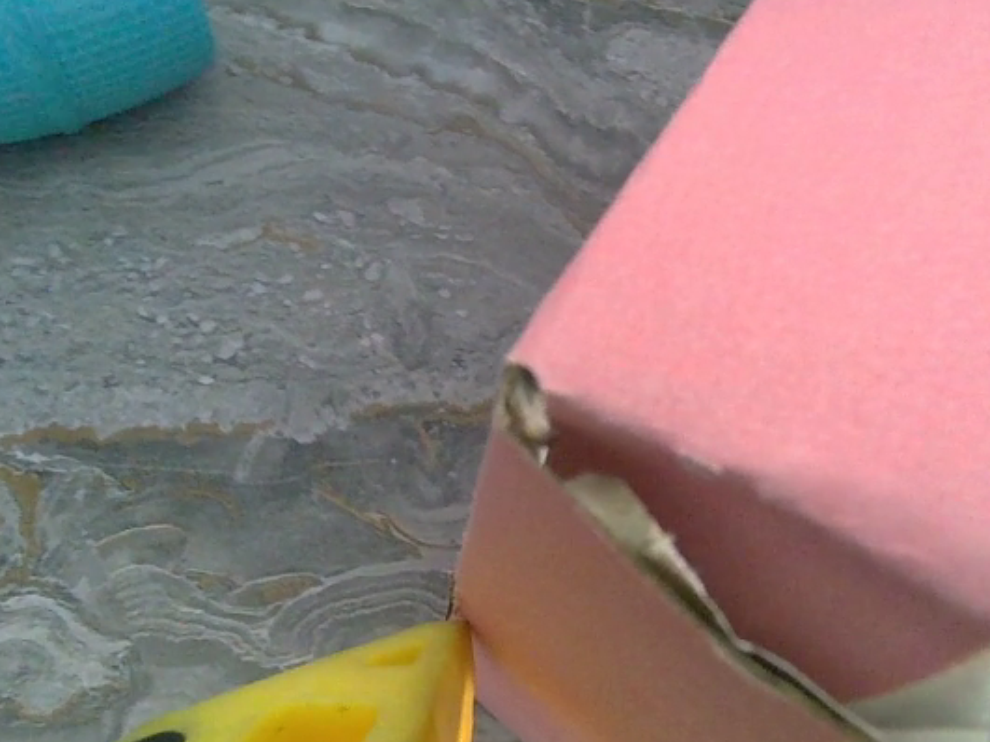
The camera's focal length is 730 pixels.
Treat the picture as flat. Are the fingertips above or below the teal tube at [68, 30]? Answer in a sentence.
In the picture, the fingertips are below the teal tube at [68, 30].
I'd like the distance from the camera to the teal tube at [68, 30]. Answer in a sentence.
I'd say 148 millimetres.
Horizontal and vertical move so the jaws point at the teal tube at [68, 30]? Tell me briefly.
Just 103 millimetres left and 73 millimetres up.
